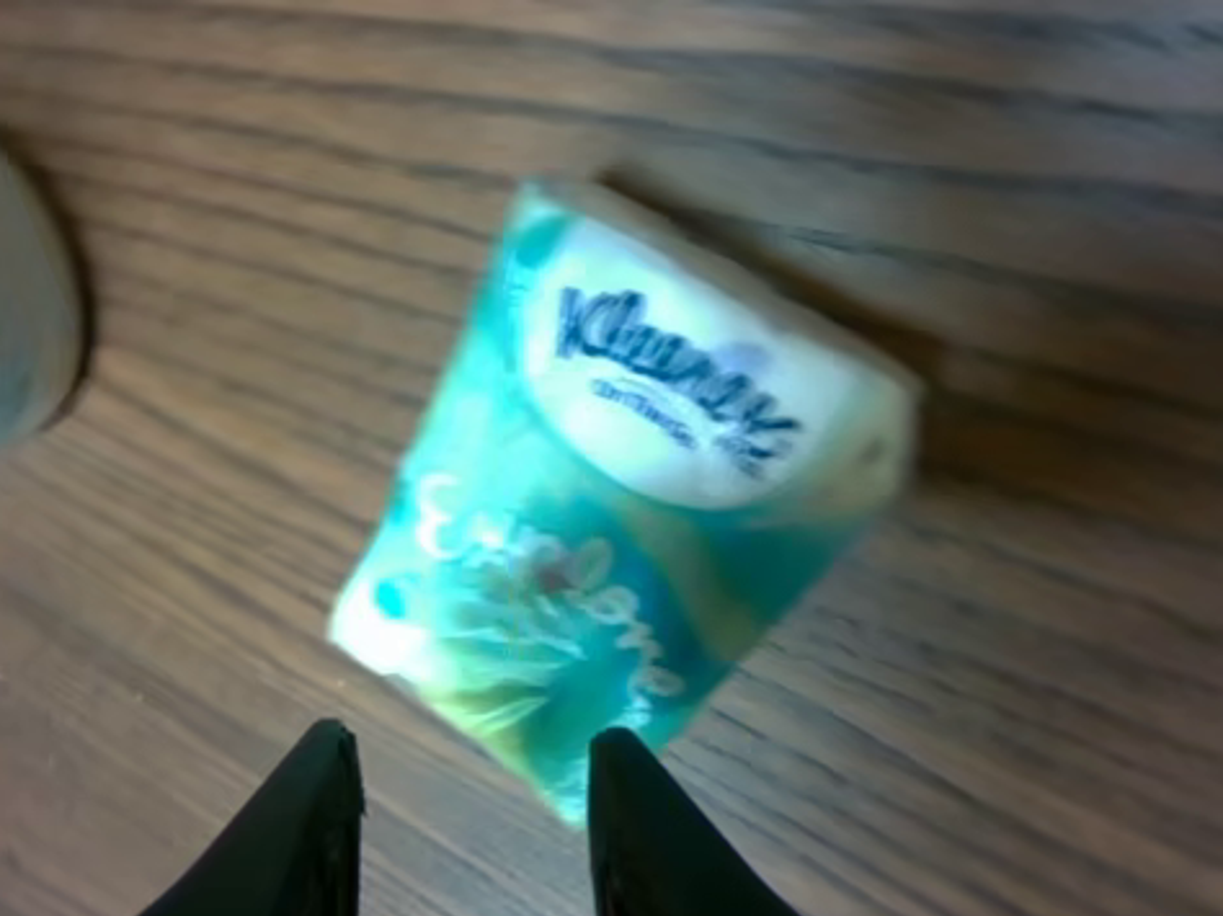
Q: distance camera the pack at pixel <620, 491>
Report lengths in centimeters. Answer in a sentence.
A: The depth of the pack at pixel <620, 491> is 9.4 cm.
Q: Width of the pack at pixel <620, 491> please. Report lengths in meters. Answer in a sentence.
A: Measured across, the pack at pixel <620, 491> comes to 0.049 m.
